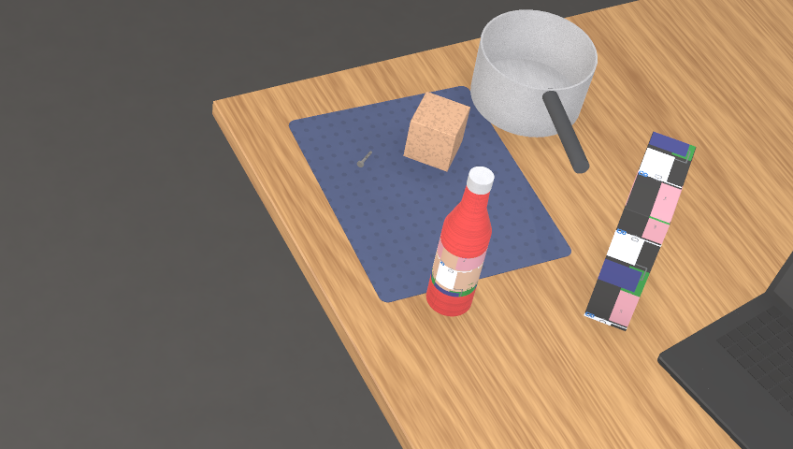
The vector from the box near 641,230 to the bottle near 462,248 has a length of 0.22 meters.
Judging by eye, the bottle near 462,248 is 1.84 meters from the camera.
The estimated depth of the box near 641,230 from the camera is 1.84 meters.
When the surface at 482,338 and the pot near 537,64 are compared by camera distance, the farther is the pot near 537,64.
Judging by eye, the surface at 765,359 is 1.95 meters from the camera.
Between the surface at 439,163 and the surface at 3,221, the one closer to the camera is the surface at 439,163.
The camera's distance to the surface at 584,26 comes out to 2.37 meters.
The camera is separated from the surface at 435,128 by 2.07 meters.
